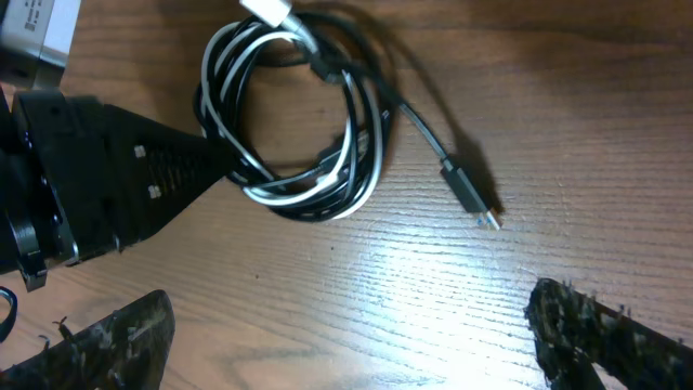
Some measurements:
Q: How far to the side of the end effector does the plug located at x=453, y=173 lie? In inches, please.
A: Right 2.1 inches.
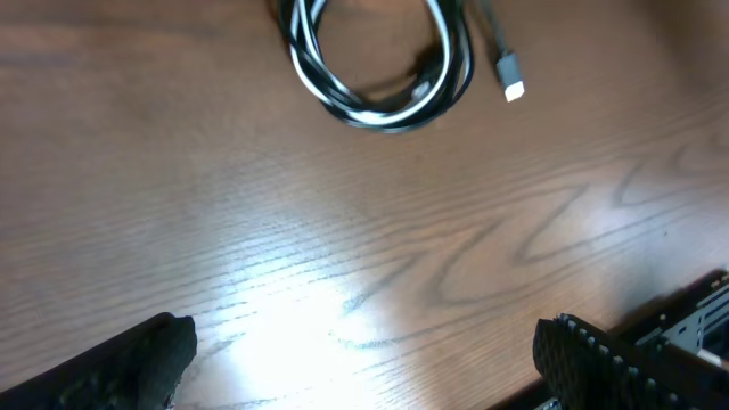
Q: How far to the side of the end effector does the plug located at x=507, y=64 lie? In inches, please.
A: Right 4.3 inches.
